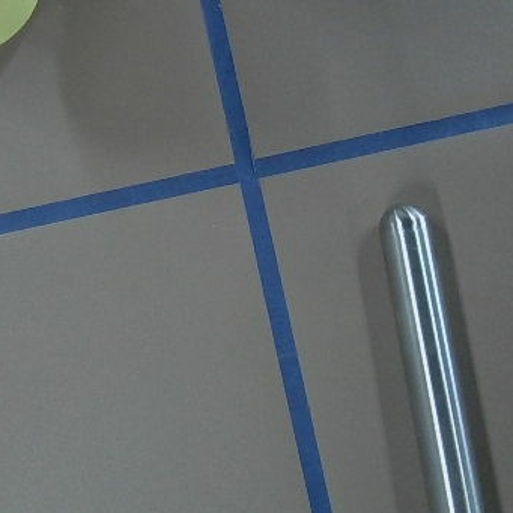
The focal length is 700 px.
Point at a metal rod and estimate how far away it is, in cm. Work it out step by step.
Position in the image: (450, 473)
Edges: (412, 405), (461, 396)
Size in the image = √((461 − 412)² + (405 − 396)²) = 50 px
Physical size ≈ 2.3 cm
Depth = focal length × physical size / size in the image = 700 × 2.3 / 50 = 32.2 cm
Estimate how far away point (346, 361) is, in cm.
34.5
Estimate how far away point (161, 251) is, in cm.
34.6
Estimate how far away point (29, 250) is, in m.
0.346
